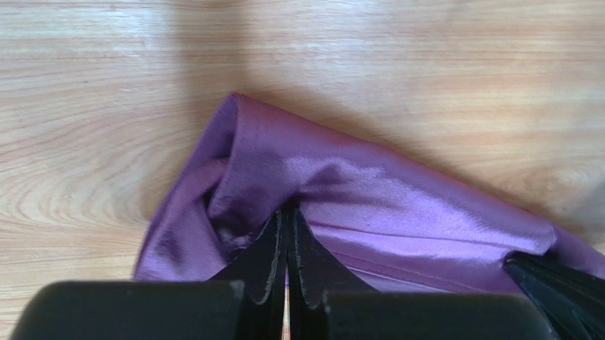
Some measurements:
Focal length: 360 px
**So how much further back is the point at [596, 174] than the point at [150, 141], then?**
2.3 in

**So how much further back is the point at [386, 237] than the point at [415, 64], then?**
1.9 in

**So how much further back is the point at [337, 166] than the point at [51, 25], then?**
1.6 in

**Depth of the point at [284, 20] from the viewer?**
4.2 in

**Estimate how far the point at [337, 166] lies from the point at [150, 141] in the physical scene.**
2.7 in

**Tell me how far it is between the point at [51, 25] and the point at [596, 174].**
9.4 in

